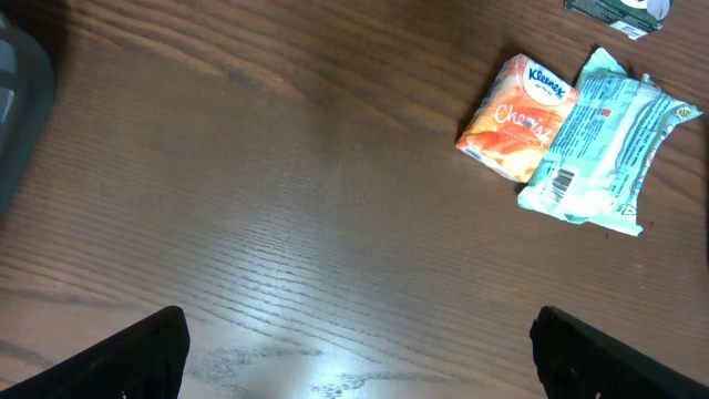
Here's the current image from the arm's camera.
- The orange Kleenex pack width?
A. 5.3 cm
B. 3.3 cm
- A
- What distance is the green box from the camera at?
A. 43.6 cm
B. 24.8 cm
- B
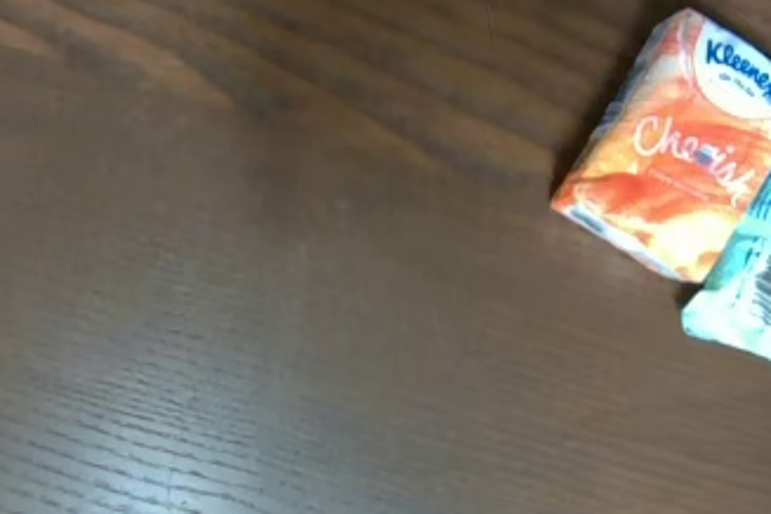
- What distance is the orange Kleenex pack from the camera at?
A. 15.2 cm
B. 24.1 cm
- B
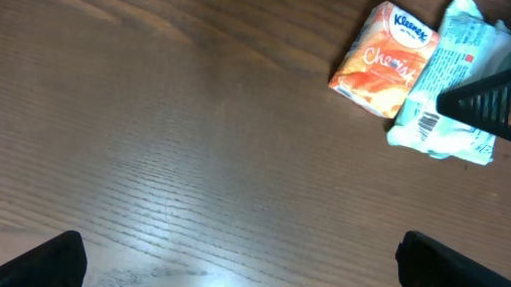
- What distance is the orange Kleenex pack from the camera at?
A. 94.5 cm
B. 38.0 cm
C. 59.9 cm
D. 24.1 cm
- D
